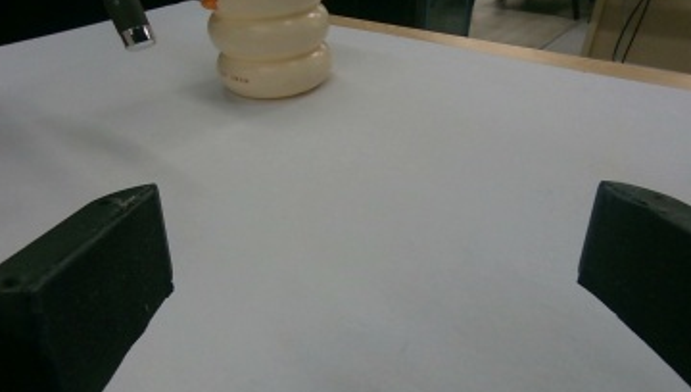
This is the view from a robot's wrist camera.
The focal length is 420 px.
est. distance the cup at <269, 33> to the surface at <139, 18> = 10.5 centimeters
camera depth of the cup at <269, 33> = 32.4 centimeters
depth at the surface at <619, 362> = 15.4 centimeters
dist the surface at <619, 362> to the surface at <565, 45> = 288.3 centimeters
shallower of the surface at <590, 0> and the surface at <450, 191> = the surface at <450, 191>
depth offset the surface at <139, 18> relative to the surface at <6, 356> = 18.6 centimeters
